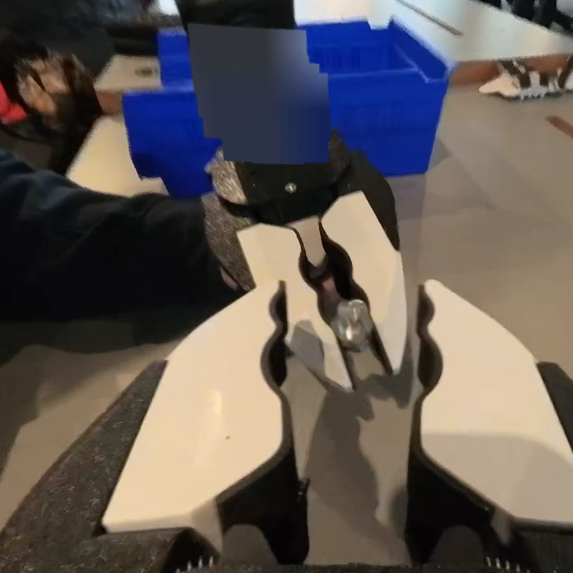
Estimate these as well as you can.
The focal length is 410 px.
Question: What's the depth to pixel <337, 17>? Answer in a sentence.
Answer: Pixel <337, 17> lies at roughly 91.9cm from the camera.

Question: What's the z-distance of pixel <486, 408> from the camera? Answer in a sentence.
Answer: The distance from the camera to pixel <486, 408> is 7.2cm.

Question: Where along the depth axis is pixel <61, 380>, counting from the camera? Answer in a sentence.
Answer: The picture puts pixel <61, 380> at a depth of 28.1cm.

Question: which is nearer, pixel <146, 509> or pixel <502, 101>
Answer in a sentence.
Answer: Looking at pixel <146, 509> and pixel <502, 101>, the camera sits closer to pixel <146, 509>.

Question: Compare pixel <181, 244> with pixel <470, 9>: which one is closer to the camera? Answer in a sentence.
Answer: Measured from the camera, the closer of pixel <181, 244> and pixel <470, 9> is pixel <181, 244>.

